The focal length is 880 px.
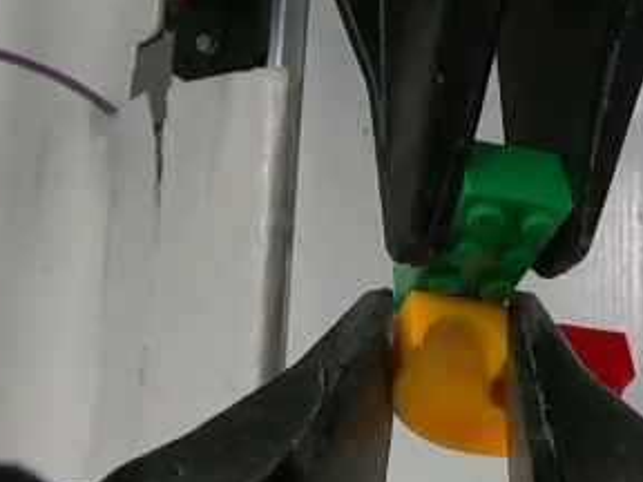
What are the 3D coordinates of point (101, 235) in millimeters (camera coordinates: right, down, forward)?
(-139, -4, 601)

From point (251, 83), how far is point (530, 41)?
1.348 feet

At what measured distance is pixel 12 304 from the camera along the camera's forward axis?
64.3 centimetres

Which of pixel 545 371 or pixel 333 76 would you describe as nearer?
pixel 545 371

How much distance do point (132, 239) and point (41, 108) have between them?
0.519ft

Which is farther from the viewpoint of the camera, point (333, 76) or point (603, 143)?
point (333, 76)

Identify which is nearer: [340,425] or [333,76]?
[340,425]

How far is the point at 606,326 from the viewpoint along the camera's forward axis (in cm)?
37.8

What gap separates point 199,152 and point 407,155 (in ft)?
1.429

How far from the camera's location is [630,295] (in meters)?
0.371

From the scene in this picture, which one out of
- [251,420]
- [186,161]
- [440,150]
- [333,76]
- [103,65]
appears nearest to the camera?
[251,420]

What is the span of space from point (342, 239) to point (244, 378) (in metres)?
0.091

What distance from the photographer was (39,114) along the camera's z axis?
670 mm

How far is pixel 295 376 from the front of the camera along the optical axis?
10.7 cm

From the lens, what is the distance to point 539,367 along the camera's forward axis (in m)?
0.105

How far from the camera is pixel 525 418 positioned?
0.097 m

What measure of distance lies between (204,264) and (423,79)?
41.9 cm

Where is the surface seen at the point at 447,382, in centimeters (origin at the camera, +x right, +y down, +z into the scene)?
(2.0, 2.2, 13.6)

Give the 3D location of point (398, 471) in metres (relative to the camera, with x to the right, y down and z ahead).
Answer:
(0.038, 0.111, 0.425)

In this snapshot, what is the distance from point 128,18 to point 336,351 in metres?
0.562

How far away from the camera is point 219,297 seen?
511 mm

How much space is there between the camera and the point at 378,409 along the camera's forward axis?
126mm

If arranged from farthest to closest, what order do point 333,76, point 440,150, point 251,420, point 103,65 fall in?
1. point 103,65
2. point 333,76
3. point 440,150
4. point 251,420
